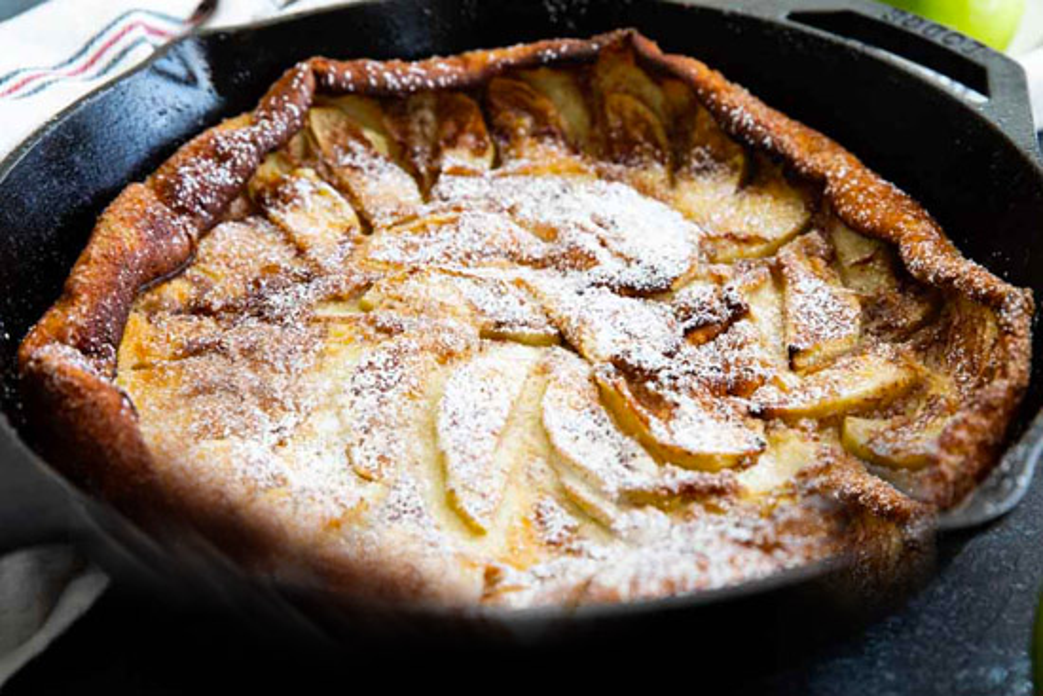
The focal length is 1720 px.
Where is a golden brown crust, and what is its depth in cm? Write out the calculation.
Position in the image: (239, 152)
Opposite edges: (73, 274), (1028, 296)
Size in the image = √((1028 − 73)² + (296 − 274)²) = 955 px
Physical size ≈ 25.7 cm
Depth = focal length × physical size / size in the image = 1720 × 25.7 / 955 = 46.3 cm
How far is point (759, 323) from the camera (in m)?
0.46
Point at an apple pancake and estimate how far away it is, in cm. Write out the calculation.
Position in the image: (530, 334)
Opposite edges: (36, 327), (1023, 349)
Size in the image = √((1023 − 36)² + (349 − 327)²) = 987 px
Physical size ≈ 25.7 cm
Depth = focal length × physical size / size in the image = 1720 × 25.7 / 987 = 44.8 cm
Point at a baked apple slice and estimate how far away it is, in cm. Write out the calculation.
Position in the image: (465, 304)
Opposite edges: (374, 285), (556, 330)
Size in the image = √((556 − 374)² + (330 − 285)²) = 187 px
Physical size ≈ 5.0 cm
Depth = focal length × physical size / size in the image = 1720 × 5.0 / 187 = 46.0 cm
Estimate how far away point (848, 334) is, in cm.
45.2
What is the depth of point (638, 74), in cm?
53.5
